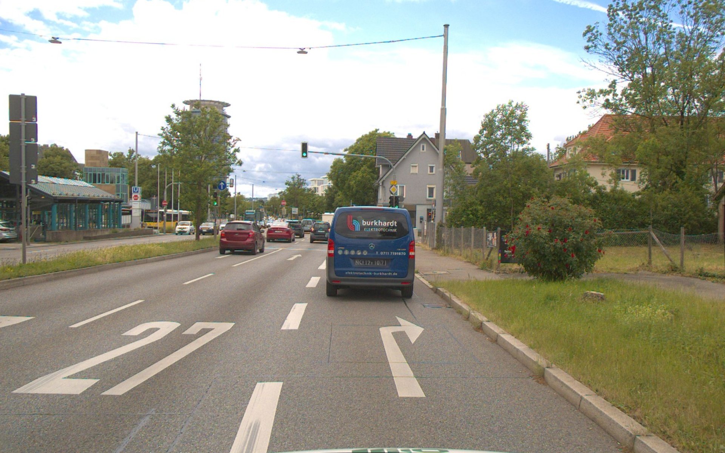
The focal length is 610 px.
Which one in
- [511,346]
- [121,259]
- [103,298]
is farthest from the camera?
[121,259]

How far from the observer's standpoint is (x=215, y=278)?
16.4 m

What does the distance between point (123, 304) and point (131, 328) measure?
242 cm

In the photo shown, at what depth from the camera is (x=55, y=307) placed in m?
10.4

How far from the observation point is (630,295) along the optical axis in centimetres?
1009

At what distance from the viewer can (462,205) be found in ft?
106

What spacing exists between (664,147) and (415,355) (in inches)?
1221

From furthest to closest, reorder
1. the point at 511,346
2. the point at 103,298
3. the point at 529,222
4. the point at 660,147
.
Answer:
the point at 660,147
the point at 529,222
the point at 103,298
the point at 511,346

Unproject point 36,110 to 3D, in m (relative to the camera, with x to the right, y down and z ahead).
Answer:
(-7.92, -2.55, 14.53)

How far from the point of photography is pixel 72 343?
748 centimetres

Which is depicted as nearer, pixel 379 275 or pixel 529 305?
pixel 529 305

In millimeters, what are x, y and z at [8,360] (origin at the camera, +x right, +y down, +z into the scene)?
(-3855, 1408, 6532)

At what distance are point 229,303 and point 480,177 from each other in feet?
79.9

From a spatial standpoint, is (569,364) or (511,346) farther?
(511,346)

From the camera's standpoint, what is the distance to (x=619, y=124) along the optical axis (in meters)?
40.9

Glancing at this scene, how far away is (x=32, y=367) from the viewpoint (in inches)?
246

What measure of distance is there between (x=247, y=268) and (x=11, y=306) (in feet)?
32.4

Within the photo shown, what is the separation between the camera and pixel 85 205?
48.1 metres

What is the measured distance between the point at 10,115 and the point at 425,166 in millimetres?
62708

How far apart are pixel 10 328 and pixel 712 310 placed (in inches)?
392

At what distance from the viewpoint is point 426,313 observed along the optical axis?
10.9 m

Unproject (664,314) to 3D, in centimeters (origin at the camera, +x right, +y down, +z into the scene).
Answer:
(381, 112, 785)

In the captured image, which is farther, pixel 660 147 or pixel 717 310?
pixel 660 147
